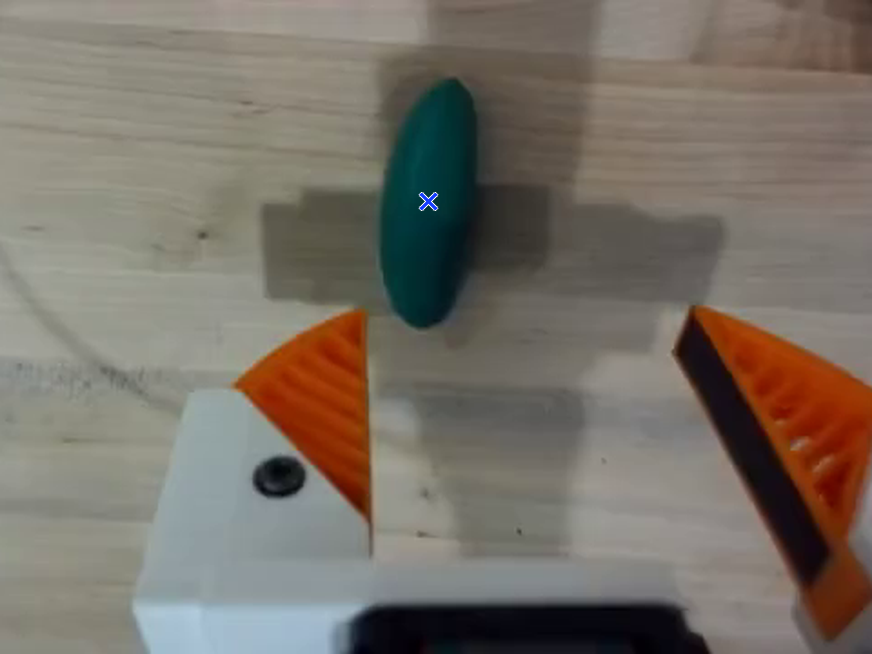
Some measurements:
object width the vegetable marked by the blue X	3 cm
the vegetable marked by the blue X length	9 cm
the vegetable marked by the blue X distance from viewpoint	23 cm
